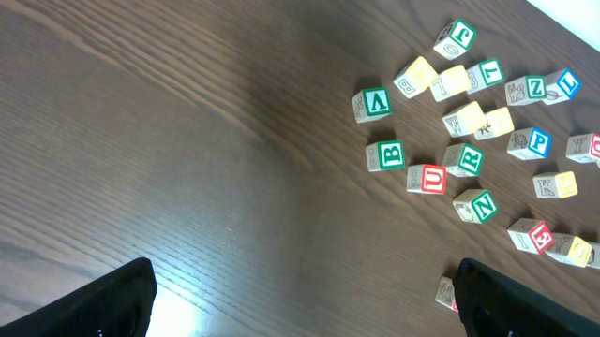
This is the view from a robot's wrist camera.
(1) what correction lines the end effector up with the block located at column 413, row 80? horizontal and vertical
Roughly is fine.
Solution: Right: 0.12 m; up: 0.01 m
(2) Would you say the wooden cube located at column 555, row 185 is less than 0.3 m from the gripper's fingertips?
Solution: No
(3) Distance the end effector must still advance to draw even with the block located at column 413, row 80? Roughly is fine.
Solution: 0.28 m
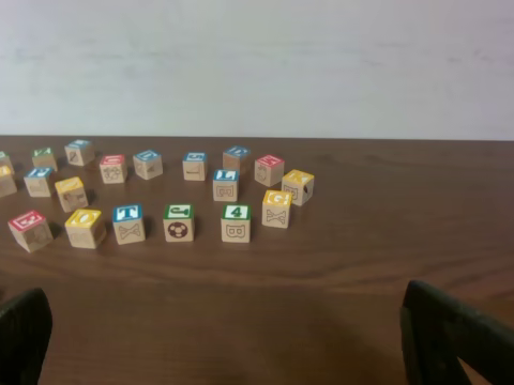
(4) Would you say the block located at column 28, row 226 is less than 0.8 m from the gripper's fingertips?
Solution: Yes
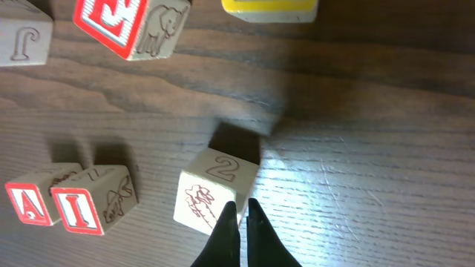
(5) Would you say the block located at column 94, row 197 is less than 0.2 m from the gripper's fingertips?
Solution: Yes
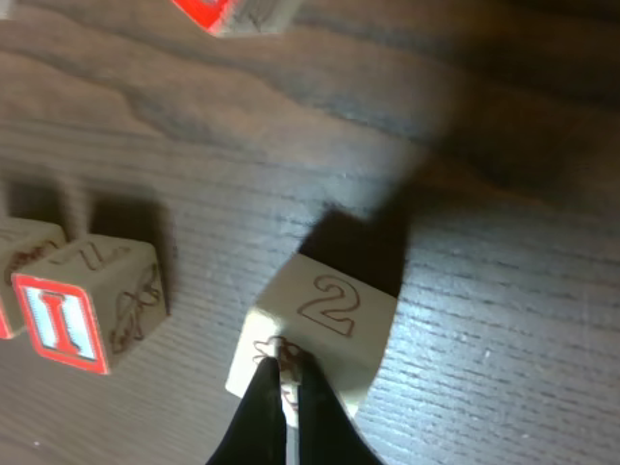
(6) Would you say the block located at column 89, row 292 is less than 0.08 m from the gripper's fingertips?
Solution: Yes
